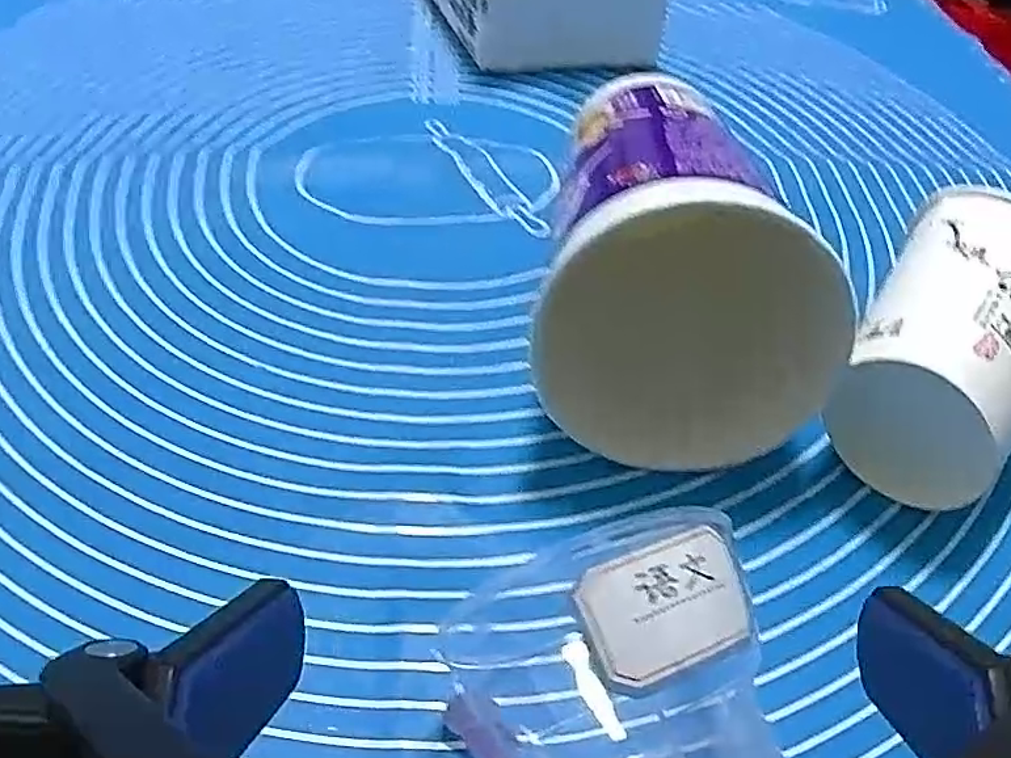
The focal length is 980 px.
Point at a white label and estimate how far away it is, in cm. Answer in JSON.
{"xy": [661, 609], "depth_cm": 16.1}
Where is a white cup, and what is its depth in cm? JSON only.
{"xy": [981, 314], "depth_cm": 24.1}
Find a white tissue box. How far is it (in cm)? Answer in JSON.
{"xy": [522, 11], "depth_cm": 40.6}
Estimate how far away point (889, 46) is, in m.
0.526
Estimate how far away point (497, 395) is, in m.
0.274
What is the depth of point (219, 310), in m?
0.285
